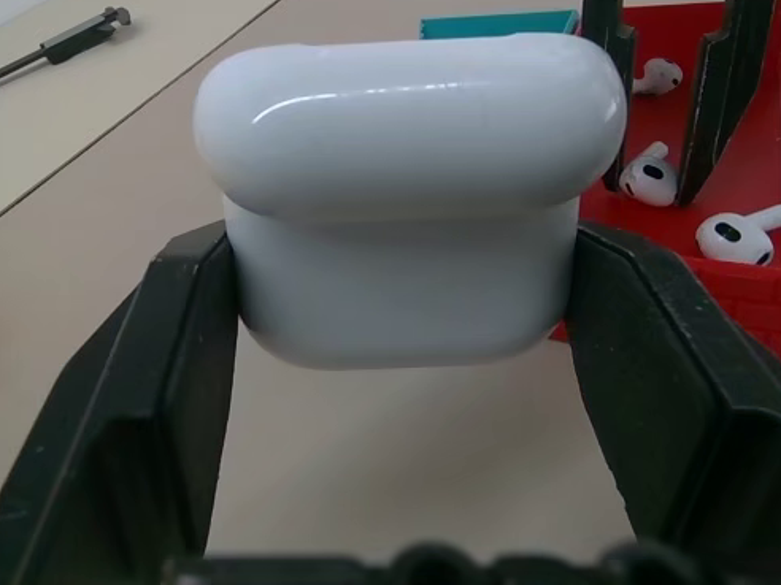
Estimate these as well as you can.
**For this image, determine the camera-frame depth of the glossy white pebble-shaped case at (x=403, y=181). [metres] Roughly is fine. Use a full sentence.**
From the viewpoint of this photo, the glossy white pebble-shaped case at (x=403, y=181) is 0.07 m away.

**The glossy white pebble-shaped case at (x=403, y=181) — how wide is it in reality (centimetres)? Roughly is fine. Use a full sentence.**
The span of the glossy white pebble-shaped case at (x=403, y=181) from edge to edge is 5 cm.

